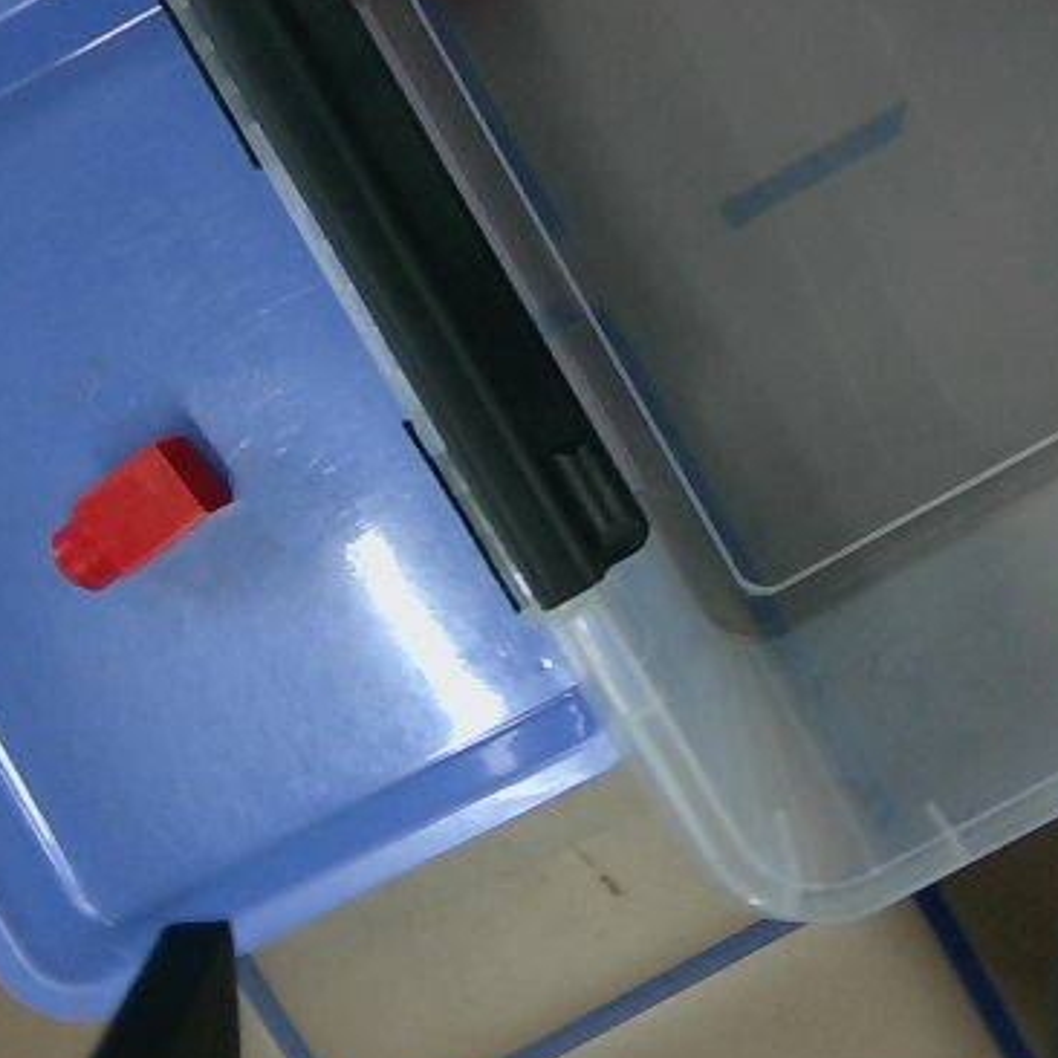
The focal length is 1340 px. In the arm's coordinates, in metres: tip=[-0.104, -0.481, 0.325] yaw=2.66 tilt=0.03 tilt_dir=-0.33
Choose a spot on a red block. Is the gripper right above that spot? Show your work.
Red block: at (166, 489)
Where the gripper would land: (622, 629)
Offset right in the image: about -0.152 m
Offset up in the image: about 0.014 m
Image right, in the arm's axes = (cos(yaw), sin(yaw)) = (cos(2.66), sin(2.66)) = (-0.886, 0.463)
Image up, in the arm's axes = (-sin(yaw), cos(yaw)) = (-0.463, -0.886)
Move = offset right * image right + offset up * image up = -0.152 * (-0.886, 0.463) + 0.014 * (-0.463, -0.886) = (0.128, -0.083) m
Target = tip + move = (-0.104, -0.481) + (0.128, -0.083) = (0.024, -0.564) m
Distance to move = sqrt(0.128^2 + (-0.083)^2) = 0.153 m
Lined up (within 0.02 m)? 0.153 >= 0.02, so no
